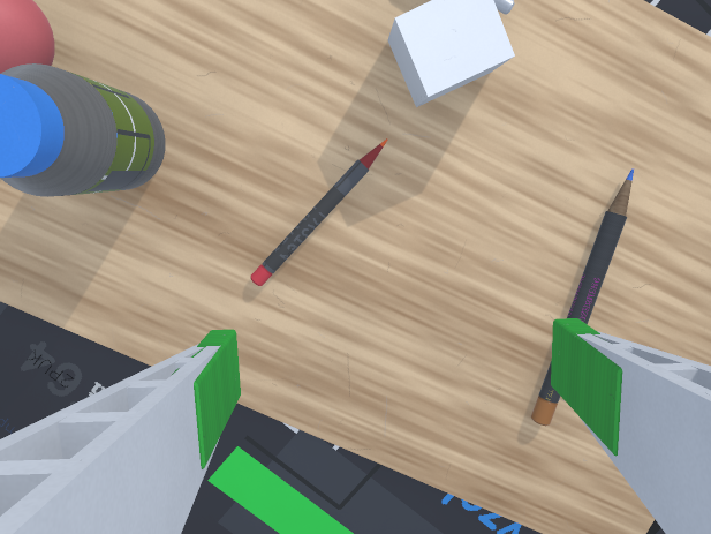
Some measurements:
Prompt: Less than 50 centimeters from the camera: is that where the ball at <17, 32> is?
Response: Yes

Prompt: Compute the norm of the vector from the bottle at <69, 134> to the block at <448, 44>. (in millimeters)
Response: approx 137 millimeters

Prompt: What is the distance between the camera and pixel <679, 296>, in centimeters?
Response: It's 26.5 centimeters away.

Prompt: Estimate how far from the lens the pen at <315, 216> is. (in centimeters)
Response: I'd estimate 24.8 centimeters.

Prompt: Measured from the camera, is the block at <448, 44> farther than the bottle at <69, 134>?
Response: Yes

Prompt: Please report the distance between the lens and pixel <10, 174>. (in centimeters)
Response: About 16.2 centimeters.

